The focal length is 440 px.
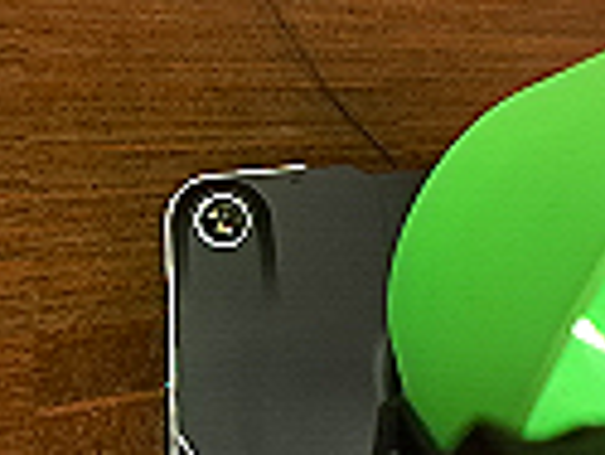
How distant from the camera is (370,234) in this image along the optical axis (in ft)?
1.574

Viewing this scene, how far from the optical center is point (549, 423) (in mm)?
153

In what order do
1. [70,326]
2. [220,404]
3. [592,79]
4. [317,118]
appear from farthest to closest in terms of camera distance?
[317,118] → [70,326] → [220,404] → [592,79]

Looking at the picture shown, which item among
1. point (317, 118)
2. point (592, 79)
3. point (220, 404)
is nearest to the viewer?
point (592, 79)

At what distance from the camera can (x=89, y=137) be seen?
0.652 m

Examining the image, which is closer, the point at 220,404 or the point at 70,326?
the point at 220,404

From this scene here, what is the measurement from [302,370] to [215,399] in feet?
0.277

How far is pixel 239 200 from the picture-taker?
0.464m

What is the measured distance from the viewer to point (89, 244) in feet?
1.844

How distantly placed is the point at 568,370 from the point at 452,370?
0.292ft

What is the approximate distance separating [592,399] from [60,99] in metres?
0.758

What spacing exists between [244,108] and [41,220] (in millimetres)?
309

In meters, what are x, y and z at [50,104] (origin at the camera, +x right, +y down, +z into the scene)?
(-0.374, -0.185, 0.691)

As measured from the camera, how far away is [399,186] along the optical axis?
596mm

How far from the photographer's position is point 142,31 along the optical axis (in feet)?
2.321

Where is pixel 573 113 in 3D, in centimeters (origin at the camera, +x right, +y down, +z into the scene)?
(6.1, -2.6, 9.5)

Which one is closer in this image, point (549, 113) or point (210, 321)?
point (549, 113)

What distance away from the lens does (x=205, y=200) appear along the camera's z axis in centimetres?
46.2

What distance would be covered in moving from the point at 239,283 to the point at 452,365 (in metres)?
0.356

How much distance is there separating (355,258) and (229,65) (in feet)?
1.291

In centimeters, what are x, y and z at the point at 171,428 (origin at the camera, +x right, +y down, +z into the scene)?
(-11.7, 18.2, 40.9)

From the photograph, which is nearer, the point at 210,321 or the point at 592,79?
the point at 592,79

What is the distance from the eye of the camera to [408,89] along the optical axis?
0.778 m
